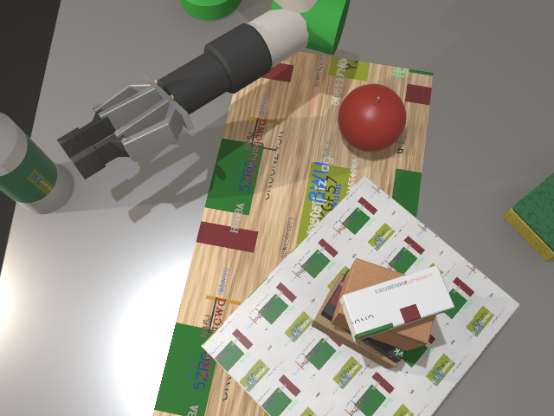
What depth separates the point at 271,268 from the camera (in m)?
0.610

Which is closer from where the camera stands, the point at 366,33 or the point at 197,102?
the point at 197,102

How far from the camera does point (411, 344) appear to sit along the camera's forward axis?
40.5cm

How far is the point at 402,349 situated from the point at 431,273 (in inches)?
3.98

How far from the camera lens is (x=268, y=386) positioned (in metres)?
0.496

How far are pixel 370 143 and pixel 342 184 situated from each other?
63mm

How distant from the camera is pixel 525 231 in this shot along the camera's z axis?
60.6 cm

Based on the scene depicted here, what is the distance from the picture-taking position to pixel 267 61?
544 mm

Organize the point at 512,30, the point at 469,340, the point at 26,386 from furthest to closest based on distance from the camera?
the point at 512,30
the point at 26,386
the point at 469,340

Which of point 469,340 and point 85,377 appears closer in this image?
point 469,340

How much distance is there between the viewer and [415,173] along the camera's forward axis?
0.646m

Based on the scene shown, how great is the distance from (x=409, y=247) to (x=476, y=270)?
0.223 ft

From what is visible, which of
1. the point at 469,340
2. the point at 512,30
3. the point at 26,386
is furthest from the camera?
the point at 512,30

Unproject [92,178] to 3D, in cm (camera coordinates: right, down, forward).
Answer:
(-22.1, -3.5, 64.9)

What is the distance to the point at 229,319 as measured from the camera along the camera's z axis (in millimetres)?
515

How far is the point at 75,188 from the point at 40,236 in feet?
0.223

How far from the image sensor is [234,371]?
50.0 cm

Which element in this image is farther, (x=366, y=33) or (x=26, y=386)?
(x=366, y=33)

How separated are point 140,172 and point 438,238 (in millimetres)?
351

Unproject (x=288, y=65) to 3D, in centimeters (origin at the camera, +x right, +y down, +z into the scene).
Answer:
(1.5, -18.3, 69.6)

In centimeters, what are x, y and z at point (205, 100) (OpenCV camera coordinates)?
(-7.0, -10.5, 53.3)

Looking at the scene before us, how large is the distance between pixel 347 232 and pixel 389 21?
333 millimetres

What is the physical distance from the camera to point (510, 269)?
609 mm
